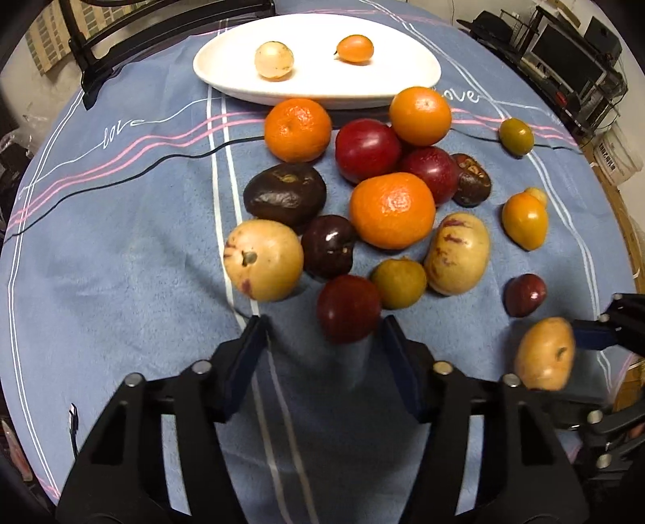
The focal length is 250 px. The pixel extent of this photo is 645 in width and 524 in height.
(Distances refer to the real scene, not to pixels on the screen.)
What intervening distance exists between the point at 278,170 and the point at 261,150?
0.042m

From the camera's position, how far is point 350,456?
0.318 feet

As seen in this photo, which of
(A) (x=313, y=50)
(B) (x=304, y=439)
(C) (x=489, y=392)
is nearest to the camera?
(C) (x=489, y=392)

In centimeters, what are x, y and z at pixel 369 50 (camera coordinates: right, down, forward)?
(4.9, -20.8, 18.5)

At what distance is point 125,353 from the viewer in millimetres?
107

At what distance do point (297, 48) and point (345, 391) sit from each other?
335 mm

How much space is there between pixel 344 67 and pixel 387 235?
0.205m

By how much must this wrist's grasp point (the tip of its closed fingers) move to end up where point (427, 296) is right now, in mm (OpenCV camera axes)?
(61, -11, 2)

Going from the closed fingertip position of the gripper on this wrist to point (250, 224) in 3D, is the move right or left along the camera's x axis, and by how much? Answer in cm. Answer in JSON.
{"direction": "left", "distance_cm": 3.4}

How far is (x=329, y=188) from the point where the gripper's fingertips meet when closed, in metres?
0.081

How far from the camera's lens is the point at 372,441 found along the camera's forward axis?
10.0 centimetres

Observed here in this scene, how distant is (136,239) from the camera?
13.3 centimetres

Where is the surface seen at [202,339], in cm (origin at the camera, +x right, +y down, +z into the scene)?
(-6.3, 4.5, 11.5)

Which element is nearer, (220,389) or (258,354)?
(220,389)

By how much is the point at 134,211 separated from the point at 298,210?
12.6 centimetres

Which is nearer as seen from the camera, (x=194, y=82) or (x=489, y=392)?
(x=489, y=392)

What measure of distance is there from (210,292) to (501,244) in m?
0.194

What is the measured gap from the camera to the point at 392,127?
128 mm

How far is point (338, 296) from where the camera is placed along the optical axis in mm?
106

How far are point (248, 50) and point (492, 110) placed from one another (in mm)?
295

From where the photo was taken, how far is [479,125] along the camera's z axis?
0.190 meters

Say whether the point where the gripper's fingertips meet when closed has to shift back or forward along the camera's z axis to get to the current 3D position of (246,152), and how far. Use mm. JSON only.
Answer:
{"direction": "forward", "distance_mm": 29}

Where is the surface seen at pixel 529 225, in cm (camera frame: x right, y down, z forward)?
(14.4, -2.0, 12.6)

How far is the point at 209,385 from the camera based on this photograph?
2.70 inches

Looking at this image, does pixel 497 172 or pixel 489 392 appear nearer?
pixel 489 392

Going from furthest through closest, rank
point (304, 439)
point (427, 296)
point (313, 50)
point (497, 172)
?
point (313, 50) → point (497, 172) → point (427, 296) → point (304, 439)

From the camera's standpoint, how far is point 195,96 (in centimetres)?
18.2
